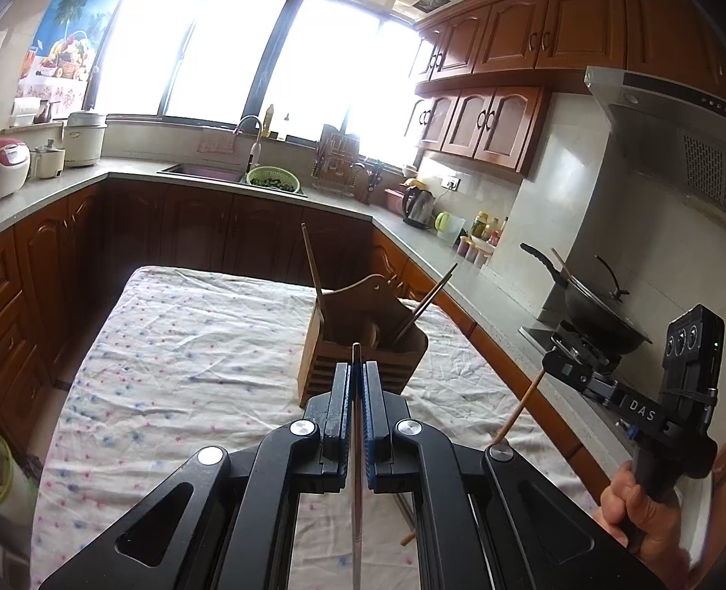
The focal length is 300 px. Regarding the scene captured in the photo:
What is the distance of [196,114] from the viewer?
1554 mm

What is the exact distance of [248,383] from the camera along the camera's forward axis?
1.262 ft

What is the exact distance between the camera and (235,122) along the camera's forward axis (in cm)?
167.8

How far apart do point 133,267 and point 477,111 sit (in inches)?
77.21

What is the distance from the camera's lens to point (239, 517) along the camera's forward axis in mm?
45

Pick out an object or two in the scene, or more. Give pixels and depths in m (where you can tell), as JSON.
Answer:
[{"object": "cloth-covered table", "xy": [184, 364], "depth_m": 0.365}, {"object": "dark chopstick", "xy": [356, 499]}, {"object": "grey counter", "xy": [53, 190]}, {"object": "black wok", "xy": [595, 311], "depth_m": 0.600}, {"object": "green colander", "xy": [271, 180]}, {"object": "wooden utensil holder", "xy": [368, 354]}]

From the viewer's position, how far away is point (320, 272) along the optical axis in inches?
63.23

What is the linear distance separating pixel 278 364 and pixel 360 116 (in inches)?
81.07

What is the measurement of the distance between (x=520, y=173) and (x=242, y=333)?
1132mm

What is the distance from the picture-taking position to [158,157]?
1.449 m

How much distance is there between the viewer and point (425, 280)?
1.064m

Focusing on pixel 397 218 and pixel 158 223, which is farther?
pixel 397 218

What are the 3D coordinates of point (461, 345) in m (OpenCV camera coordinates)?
(0.240, 0.121, 0.691)

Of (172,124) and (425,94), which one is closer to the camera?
(172,124)

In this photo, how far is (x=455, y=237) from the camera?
1.514 meters

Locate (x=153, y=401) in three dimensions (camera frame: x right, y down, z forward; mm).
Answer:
(-260, 135, 289)

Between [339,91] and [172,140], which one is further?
[339,91]

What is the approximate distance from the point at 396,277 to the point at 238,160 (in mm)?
1261
